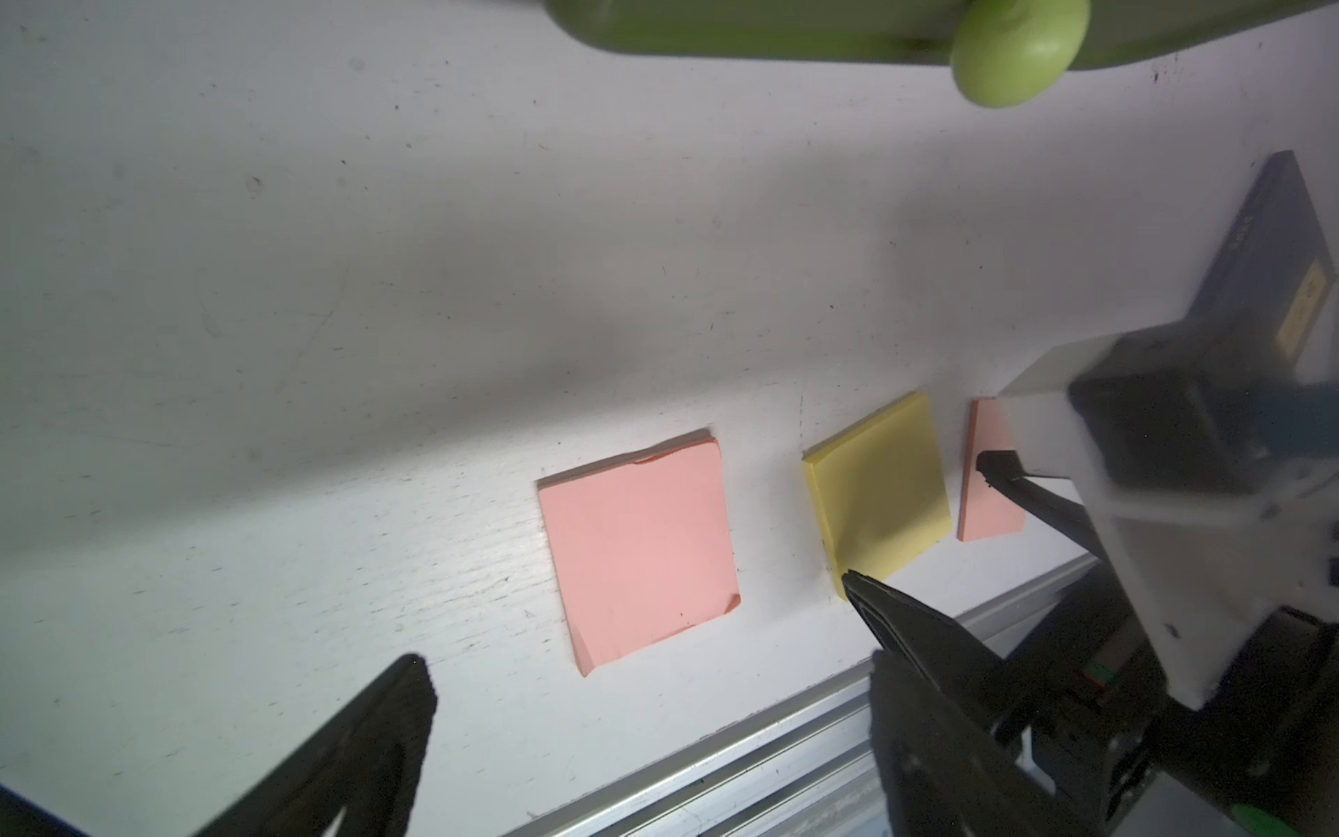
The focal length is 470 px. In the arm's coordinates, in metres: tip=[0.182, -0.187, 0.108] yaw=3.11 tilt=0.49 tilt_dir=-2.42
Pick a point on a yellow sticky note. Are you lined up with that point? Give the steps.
Yellow sticky note: pixel (876, 469)
Going straight down, the gripper lands at: (573, 513)
Gap right in the image ~ 0.154 m
Gap up in the image ~ 0.003 m
Image right, in the arm's axes = (cos(yaw), sin(yaw)) = (cos(3.11), sin(3.11)) = (-1.000, 0.032)
Image up, in the arm's axes = (-sin(yaw), cos(yaw)) = (-0.032, -1.000)
Move = gap right * image right + gap up * image up = 0.154 * (-1.000, 0.032) + 0.003 * (-0.032, -1.000) = (-0.154, 0.002) m
Goal = tip + move = (0.182, -0.187) + (-0.154, 0.002) = (0.028, -0.185) m
Length of the move = sqrt((-0.154)**2 + 0.002**2) = 0.154 m
Lined up (within 0.02 m)? 0.154 >= 0.02, so no
